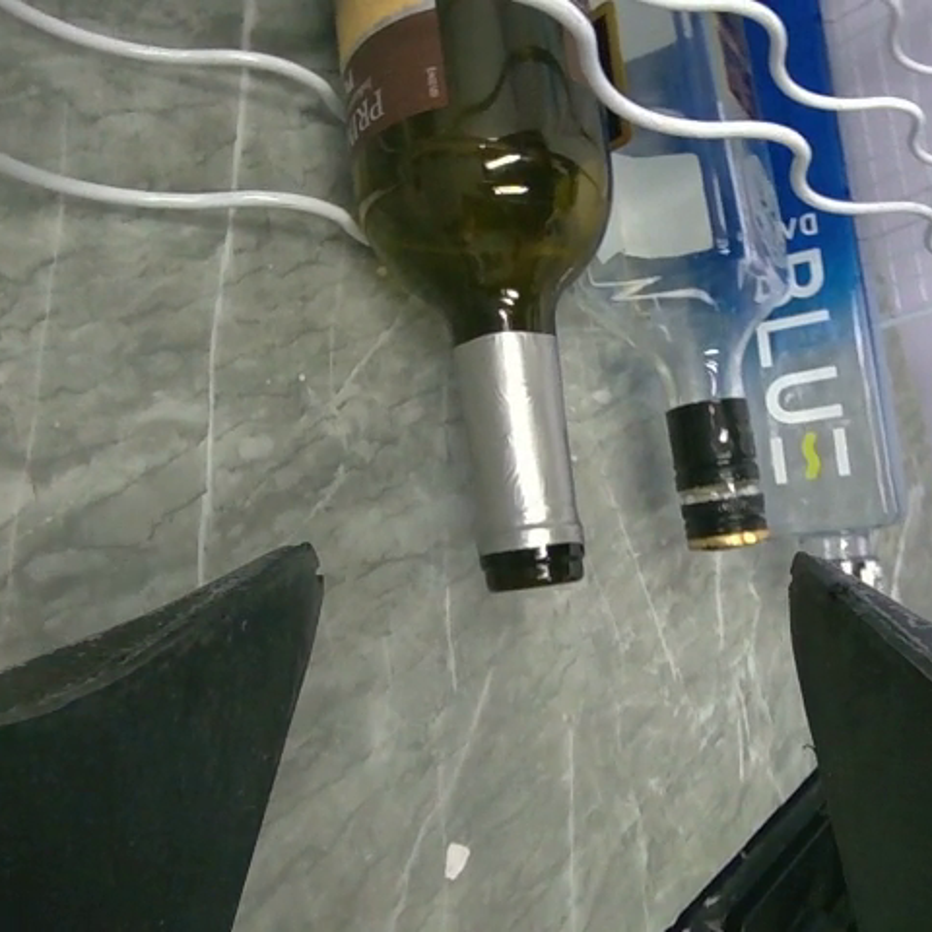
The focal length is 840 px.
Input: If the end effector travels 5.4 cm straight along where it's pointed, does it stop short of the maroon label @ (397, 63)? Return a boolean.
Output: true
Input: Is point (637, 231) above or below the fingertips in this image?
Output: Point (637, 231) appears above the fingertips in the image.
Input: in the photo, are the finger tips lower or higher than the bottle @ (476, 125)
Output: The finger tips are lower in the photo.
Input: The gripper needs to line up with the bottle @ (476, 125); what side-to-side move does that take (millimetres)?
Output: It's 23 mm to the left.
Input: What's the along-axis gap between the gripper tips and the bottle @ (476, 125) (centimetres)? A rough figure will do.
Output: The bottle @ (476, 125) is 12 cm ahead.
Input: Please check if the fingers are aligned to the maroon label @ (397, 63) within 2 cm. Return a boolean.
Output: false
